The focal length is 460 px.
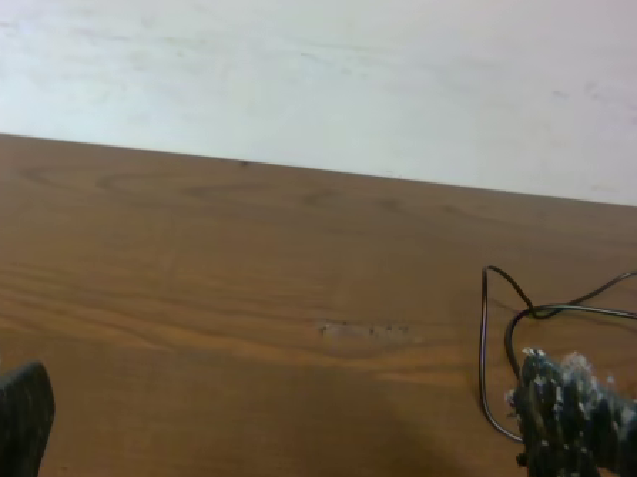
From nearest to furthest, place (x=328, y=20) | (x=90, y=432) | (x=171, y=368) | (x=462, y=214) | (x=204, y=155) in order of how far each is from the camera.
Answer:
(x=90, y=432), (x=171, y=368), (x=328, y=20), (x=462, y=214), (x=204, y=155)

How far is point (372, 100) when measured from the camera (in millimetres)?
557

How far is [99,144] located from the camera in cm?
58.6

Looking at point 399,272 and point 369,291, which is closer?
point 369,291

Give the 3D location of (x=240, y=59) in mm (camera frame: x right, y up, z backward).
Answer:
(-92, 209, -533)

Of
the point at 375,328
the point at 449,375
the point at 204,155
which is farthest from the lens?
the point at 204,155

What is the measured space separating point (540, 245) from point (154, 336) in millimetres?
404

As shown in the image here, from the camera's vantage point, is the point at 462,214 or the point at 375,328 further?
the point at 462,214

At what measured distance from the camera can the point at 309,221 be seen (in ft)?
1.610

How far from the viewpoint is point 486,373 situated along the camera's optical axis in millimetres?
340

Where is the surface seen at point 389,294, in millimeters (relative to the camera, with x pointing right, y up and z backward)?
(60, -48, -404)

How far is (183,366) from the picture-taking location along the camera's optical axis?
0.303 m

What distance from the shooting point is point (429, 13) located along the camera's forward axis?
20.13 inches

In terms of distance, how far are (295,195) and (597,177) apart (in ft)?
1.252

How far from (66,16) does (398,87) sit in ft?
1.290

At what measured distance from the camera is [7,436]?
7.2cm

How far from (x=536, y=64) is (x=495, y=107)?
0.194 feet

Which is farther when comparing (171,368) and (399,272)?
(399,272)

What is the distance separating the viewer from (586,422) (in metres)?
0.079

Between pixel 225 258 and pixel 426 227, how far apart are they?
224mm

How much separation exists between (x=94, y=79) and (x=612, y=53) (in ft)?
1.947

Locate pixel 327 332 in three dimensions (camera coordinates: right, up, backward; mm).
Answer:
(6, -71, -352)

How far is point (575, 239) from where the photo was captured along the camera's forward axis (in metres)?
0.532
